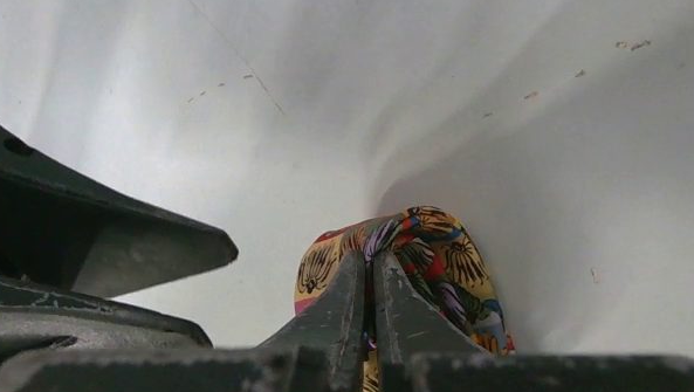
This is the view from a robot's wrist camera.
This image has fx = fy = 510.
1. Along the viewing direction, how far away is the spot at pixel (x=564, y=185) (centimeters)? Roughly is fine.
around 15 centimeters
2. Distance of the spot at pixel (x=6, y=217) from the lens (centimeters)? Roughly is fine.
around 18 centimeters
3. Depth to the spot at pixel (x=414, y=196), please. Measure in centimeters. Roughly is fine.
around 18 centimeters
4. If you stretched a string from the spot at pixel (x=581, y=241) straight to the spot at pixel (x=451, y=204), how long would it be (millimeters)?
around 44 millimeters
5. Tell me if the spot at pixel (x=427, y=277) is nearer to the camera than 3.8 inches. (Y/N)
N
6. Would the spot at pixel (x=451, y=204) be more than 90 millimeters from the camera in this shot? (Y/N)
Y
